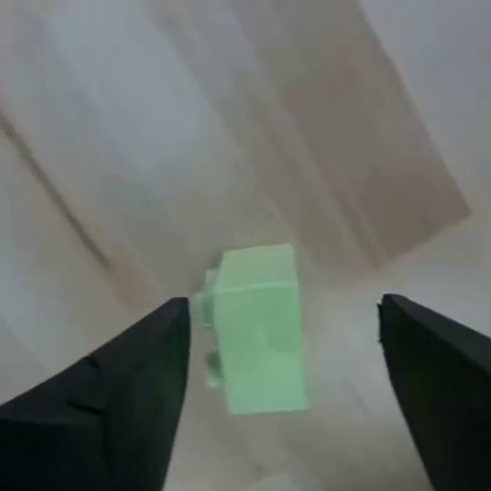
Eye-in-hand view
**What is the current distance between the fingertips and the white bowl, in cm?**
white bowl not visible

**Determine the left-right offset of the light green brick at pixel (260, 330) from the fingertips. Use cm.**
left 0.9 cm

